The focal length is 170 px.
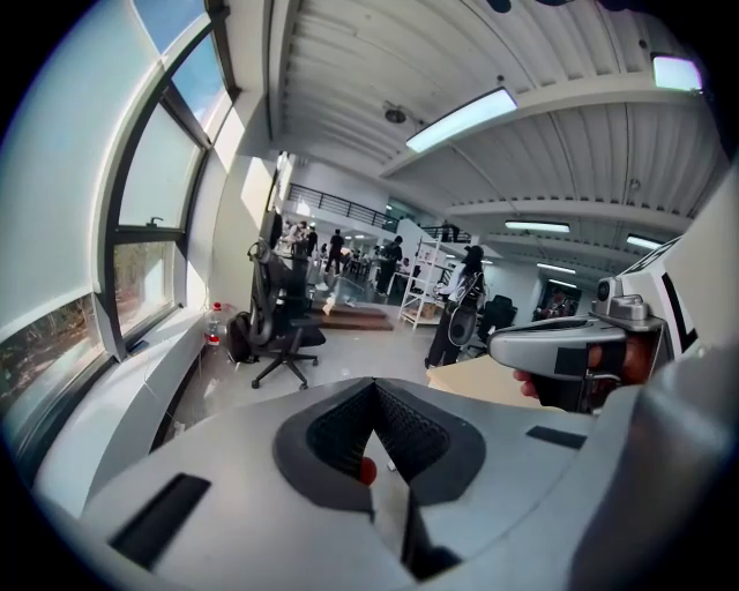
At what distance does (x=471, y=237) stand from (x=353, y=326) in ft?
11.960

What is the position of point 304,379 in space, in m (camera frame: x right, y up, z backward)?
(-0.542, -0.702, -1.277)

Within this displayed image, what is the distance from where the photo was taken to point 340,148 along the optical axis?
2.152m

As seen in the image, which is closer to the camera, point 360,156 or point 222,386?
point 222,386

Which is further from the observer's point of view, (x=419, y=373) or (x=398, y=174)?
(x=398, y=174)

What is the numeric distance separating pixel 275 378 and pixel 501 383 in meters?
1.584

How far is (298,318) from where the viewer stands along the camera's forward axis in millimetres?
1575

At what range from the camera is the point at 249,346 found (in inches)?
53.14

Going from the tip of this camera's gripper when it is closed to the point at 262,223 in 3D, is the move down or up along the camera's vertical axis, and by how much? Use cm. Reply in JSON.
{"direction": "up", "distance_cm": 66.2}

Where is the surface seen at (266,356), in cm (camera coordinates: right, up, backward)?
(-99.1, -59.8, -144.6)

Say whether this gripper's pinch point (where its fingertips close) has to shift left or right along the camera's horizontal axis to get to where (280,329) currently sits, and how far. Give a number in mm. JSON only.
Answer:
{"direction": "left", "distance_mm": 712}

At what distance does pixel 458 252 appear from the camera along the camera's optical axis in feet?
10.843

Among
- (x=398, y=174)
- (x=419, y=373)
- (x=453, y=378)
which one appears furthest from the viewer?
(x=398, y=174)

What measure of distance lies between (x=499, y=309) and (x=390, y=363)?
73.43 inches

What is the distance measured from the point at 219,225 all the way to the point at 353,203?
3.805 metres

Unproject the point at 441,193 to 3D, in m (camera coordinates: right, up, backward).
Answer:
(1.342, 1.902, -2.910)

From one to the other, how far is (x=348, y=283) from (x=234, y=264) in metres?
3.329

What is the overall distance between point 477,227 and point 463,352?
2.993 metres

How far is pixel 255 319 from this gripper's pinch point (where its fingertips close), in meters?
1.335

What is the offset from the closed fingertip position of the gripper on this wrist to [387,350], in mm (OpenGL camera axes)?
(213, -722, -2165)

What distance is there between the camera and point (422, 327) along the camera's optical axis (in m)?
3.566

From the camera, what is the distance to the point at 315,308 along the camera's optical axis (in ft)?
8.577

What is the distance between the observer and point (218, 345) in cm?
123.0

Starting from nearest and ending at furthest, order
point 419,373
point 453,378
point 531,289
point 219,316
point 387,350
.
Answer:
point 453,378
point 219,316
point 419,373
point 387,350
point 531,289

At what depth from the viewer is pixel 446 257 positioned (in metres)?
3.641

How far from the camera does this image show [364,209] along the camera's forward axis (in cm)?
441.5

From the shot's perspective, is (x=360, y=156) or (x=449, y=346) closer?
(x=449, y=346)
